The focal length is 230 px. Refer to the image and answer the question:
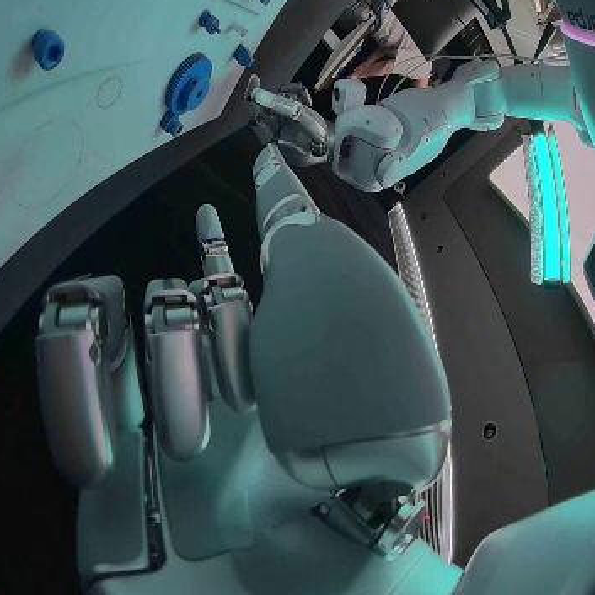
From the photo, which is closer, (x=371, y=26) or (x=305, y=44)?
(x=305, y=44)

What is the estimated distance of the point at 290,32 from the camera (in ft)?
1.022

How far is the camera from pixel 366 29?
107.6 cm

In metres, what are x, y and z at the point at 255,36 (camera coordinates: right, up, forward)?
(-0.049, 0.284, 0.220)

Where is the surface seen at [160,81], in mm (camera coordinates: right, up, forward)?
(-122, 156, 142)

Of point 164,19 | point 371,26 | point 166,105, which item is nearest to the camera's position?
point 164,19

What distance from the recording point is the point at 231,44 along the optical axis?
0.193 metres

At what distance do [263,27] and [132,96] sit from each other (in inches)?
8.45

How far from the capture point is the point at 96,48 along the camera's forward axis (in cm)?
6.0

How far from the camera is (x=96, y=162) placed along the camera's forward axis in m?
0.133

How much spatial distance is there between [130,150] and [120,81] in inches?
3.36

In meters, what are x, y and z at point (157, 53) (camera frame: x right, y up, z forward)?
(-0.108, 0.154, 0.112)

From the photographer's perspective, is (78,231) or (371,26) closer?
(78,231)

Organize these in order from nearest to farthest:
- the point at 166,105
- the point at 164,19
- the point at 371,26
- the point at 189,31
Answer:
the point at 164,19
the point at 189,31
the point at 166,105
the point at 371,26

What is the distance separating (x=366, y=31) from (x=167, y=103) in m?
1.721

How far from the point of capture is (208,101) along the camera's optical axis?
0.257m

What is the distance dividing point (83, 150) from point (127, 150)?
64 mm

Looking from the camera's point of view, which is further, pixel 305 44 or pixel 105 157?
pixel 305 44

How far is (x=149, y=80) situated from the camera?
12.7 centimetres

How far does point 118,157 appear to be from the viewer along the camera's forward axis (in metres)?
0.161

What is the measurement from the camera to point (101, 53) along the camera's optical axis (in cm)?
6.6

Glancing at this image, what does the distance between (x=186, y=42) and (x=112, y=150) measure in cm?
10.7

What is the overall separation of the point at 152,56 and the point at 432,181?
2.710 meters
